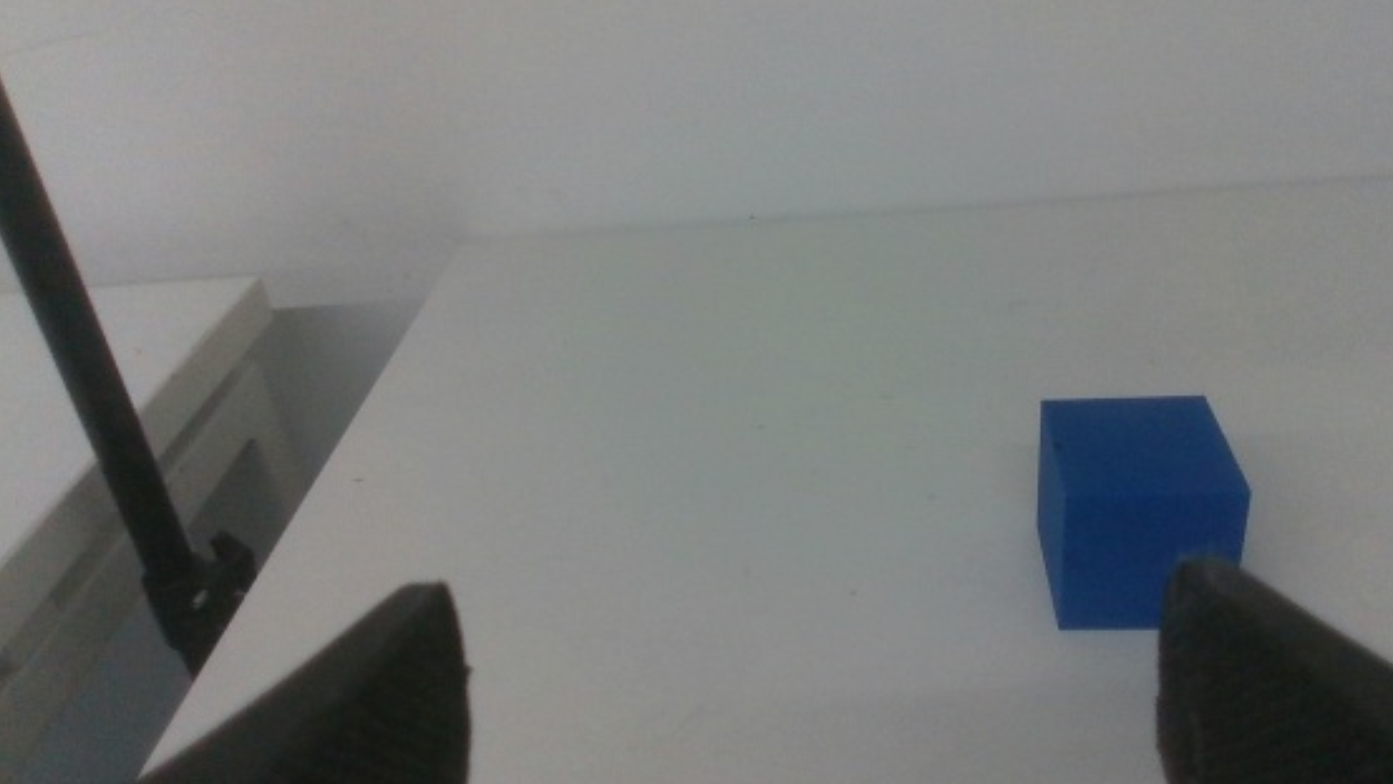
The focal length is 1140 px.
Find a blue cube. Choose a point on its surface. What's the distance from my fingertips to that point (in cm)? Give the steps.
Where the fingertips would meet: pixel (833, 639), depth ≈ 11.9 cm
Blue cube: pixel (1142, 482), depth ≈ 31.0 cm
Ahead = object depth − fingertip depth = 31.0 − 11.9 = 19.1 cm
Right of the fingertips ≈ 9.0 cm
Down from the fingertips ≈ 0.3 cm
Distance = √(ahead² + right² + down²) = √(19.1² + 9.0² + 0.3²) = 21.1 cm
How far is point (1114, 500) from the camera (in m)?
0.309
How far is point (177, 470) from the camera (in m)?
0.543
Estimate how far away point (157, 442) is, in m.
0.510
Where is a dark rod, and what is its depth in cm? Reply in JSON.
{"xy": [11, 182], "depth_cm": 37.7}
